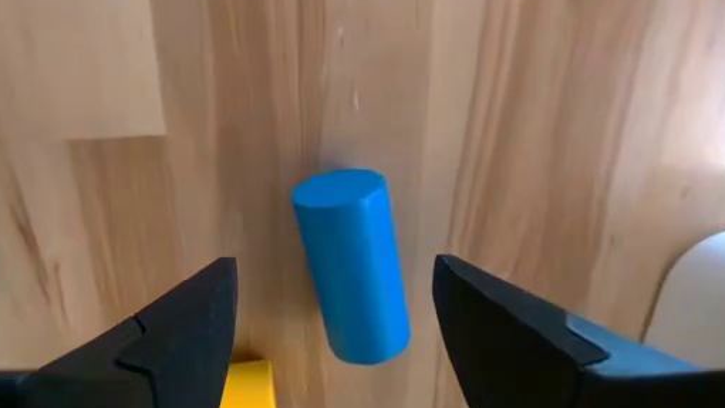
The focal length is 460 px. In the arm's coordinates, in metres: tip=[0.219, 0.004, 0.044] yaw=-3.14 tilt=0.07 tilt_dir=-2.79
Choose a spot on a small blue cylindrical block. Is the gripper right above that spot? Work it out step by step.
Small blue cylindrical block: at (351, 266)
Where the gripper would land: (325, 223)
Gap right in the image ≈ 0.009 m
Gap up in the image ≈ -0.015 m
Image right, in the arm's axes = (cos(yaw), sin(yaw)) = (cos(-3.14), sin(-3.14)) = (-1.000, -0.002)
Image up, in the arm's axes = (-sin(yaw), cos(yaw)) = (0.002, -1.000)
Move = gap right × image right + gap up × image up = 0.009 × (-1.000, -0.002) + (-0.015) × (0.002, -1.000) = (-0.009, 0.015) m
Goal = tip + move = (0.219, 0.004) + (-0.009, 0.015) = (0.210, 0.019) m
Distance to move = √((-0.009)² + 0.015²) = 0.017 m
Lined up (within 0.02 m)? 0.017 < 0.02, so yes
